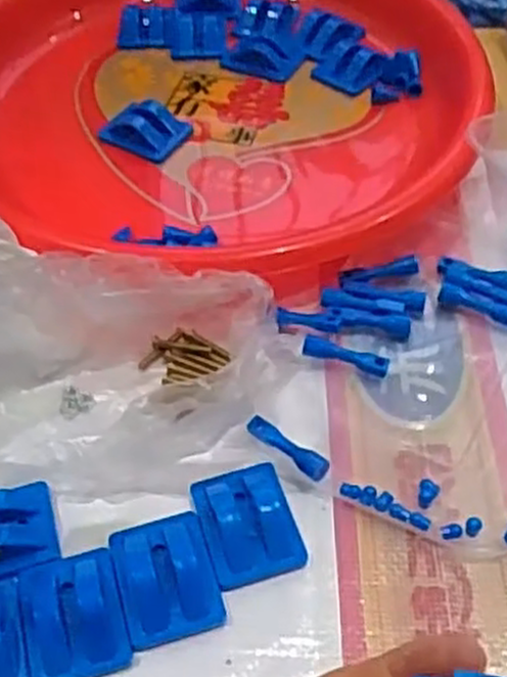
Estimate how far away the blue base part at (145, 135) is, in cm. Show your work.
Endpoints: (117, 113), (173, 153)
Real size ≈ 3.8 cm
Apparent size = sqrt((173 - 117)^2 + (153 - 113)^2) = 69 px
Focal length ≈ 820 px
Distance = focal length * real size / apparent size = 820 * 3.8 / 69 = 45.2 cm
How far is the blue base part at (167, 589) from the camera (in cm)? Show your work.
Endpoints: (149, 523), (182, 639)
Real size ≈ 4.3 cm
Apparent size = sqrt((182 - 149)^2 + (639 - 523)^2) = 121 px
Distance = focal length * real size / apparent size = 820 * 4.3 / 121 = 29.1 cm
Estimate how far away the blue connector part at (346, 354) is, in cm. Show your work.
Endpoints: (303, 343), (389, 369)
Real size ≈ 3.8 cm
Apparent size = sqrt((389 - 303)^2 + (369 - 343)^2) = 90 px
Distance = focal length * real size / apparent size = 820 * 3.8 / 90 = 34.6 cm
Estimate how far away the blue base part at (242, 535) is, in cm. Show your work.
Endpoints: (232, 471), (267, 579)
Real size ≈ 4.2 cm
Apparent size = sqrt((267 - 232)^2 + (579 - 471)^2) = 114 px
Distance = focal length * real size / apparent size = 820 * 4.2 / 114 = 30.2 cm
